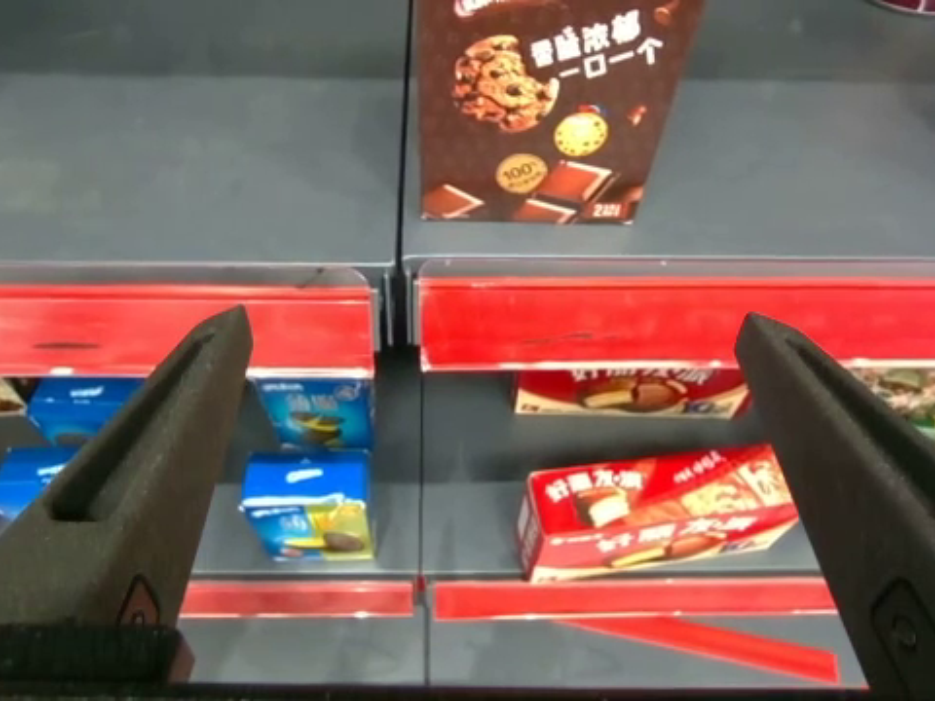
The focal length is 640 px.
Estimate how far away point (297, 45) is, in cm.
36.0
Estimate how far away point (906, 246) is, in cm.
27.3
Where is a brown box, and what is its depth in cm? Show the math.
Pixel: (548, 74)
Endpoints: (419, 111), (667, 111)
Span in the image = 667 - 419 = 248 px
Real span ~ 9.0 cm
Distance from the camera = focal length * real span / span in the image = 640 * 9.0 / 248 = 23.2 cm
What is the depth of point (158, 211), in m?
0.279
